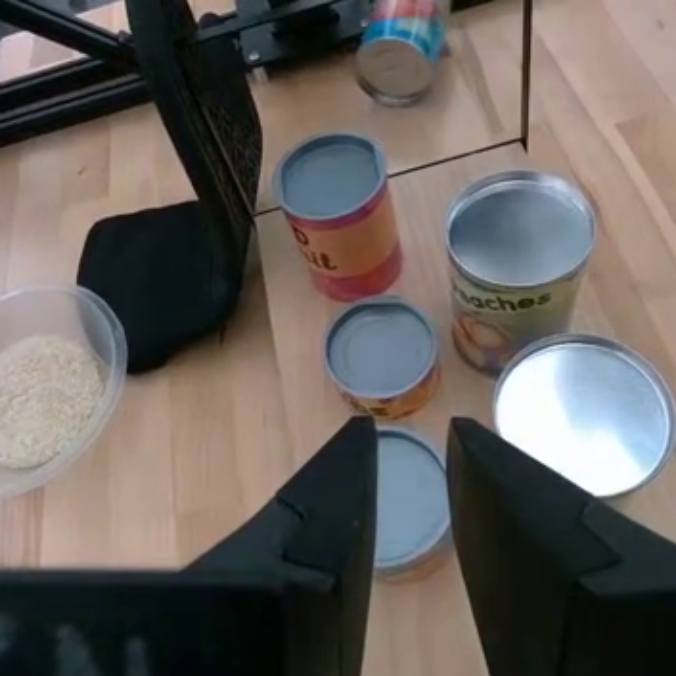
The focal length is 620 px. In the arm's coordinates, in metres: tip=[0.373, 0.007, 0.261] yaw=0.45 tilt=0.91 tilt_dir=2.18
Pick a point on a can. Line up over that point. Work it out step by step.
Can: at (521, 219)
Where the gripper would land: (470, 625)
Error right in the picture ≈ 0.045 m
Error up in the picture ≈ 0.159 m
Picture right, in the arm's axes = (cos(yaw), sin(yaw)) = (cos(0.45), sin(0.45)) = (0.900, 0.435)
Picture up, in the arm's axes = (-sin(yaw), cos(yaw)) = (-0.435, 0.900)
Move = error right * picture right + error up * picture up = 0.045 * (0.900, 0.435) + 0.159 * (-0.435, 0.900) = (-0.029, 0.163) m
Target = tip + move = (0.373, 0.007) + (-0.029, 0.163) = (0.344, 0.170) m
Distance to move = sqrt((-0.029)^2 + 0.163^2) = 0.166 m
Already lined up (within 0.02 m)? 0.166 >= 0.02, so no
